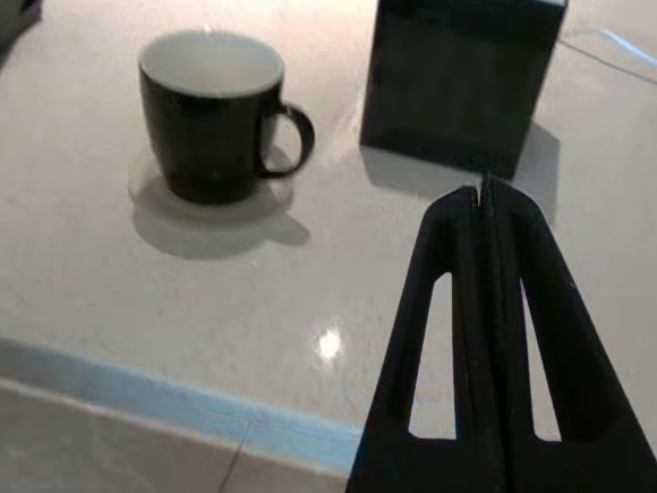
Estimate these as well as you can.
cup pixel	[214, 113]
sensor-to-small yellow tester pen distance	Not visible
